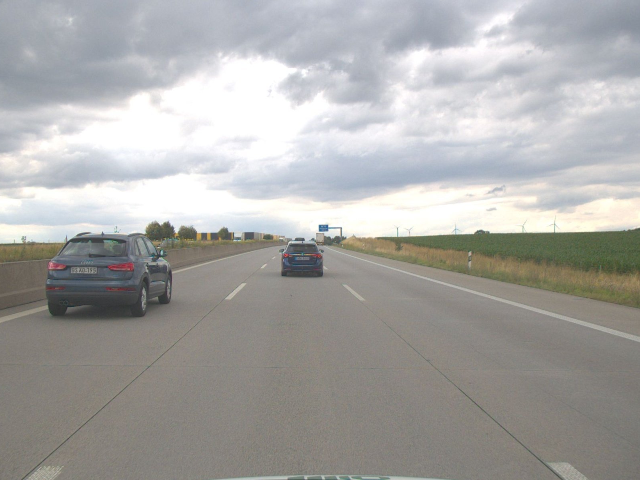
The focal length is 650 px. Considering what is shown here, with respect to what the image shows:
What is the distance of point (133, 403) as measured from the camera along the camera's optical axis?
591cm

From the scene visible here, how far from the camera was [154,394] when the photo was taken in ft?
20.5

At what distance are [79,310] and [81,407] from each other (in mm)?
4087

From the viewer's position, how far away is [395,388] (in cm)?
671

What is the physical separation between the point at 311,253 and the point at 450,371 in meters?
17.5

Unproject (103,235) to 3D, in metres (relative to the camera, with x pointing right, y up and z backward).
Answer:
(-3.57, 0.08, -10.56)

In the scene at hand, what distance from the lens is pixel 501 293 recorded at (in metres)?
19.7

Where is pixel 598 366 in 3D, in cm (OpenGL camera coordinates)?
(348, -151, -816)

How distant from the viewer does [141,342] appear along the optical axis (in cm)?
946

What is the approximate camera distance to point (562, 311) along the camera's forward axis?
1477 cm

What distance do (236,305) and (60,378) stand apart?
7875mm

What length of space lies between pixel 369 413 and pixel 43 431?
2742mm

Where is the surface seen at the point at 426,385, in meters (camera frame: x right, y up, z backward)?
(1.13, -1.48, -6.93)

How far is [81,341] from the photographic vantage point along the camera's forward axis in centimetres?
950

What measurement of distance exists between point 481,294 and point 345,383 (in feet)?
42.5

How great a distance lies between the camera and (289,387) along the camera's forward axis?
682cm

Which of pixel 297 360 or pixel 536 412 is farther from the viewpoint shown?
pixel 297 360

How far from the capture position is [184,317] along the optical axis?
41.0 feet

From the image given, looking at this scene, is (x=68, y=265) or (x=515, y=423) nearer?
(x=515, y=423)

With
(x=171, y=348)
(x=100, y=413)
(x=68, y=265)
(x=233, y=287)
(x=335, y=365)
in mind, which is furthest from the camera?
(x=233, y=287)

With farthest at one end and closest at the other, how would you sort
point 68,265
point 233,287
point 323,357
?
point 233,287
point 68,265
point 323,357

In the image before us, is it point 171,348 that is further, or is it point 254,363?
point 171,348

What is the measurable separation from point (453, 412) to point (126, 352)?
186 inches
